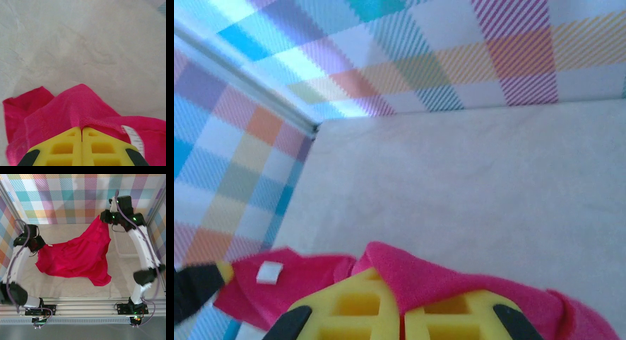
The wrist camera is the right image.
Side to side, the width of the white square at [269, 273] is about 31 mm.
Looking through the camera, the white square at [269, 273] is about 406 mm away.
